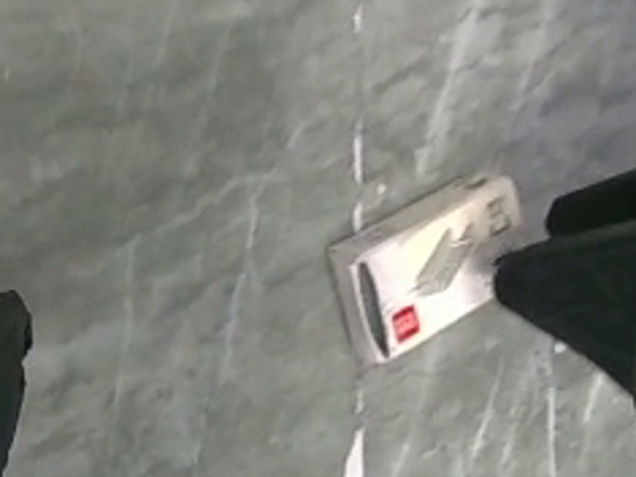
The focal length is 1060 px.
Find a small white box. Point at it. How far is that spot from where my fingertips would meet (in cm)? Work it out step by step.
Where the fingertips would meet: pixel (324, 325), depth ≈ 14.9 cm
Small white box: pixel (410, 275), depth ≈ 27.8 cm
Ahead = object depth - fingertip depth = 27.8 - 14.9 = 12.9 cm
Right of the fingertips ≈ 1.7 cm
Down from the fingertips ≈ 0.2 cm
Distance = sqrt(ahead^2 + right^2 + down^2) = sqrt(12.9^2 + 1.7^2 + 0.2^2) = 13.0 cm
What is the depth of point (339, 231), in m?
0.281
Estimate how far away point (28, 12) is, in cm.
22.0
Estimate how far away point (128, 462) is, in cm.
25.0
